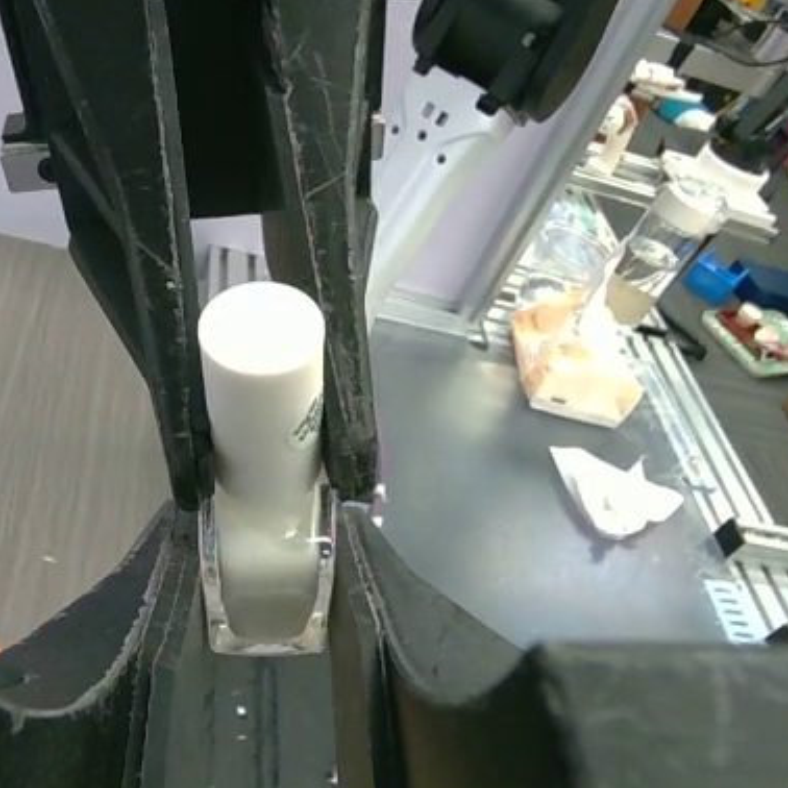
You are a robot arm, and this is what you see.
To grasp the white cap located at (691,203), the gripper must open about 7.1 centimeters.
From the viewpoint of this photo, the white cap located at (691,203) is 84.1 centimeters away.
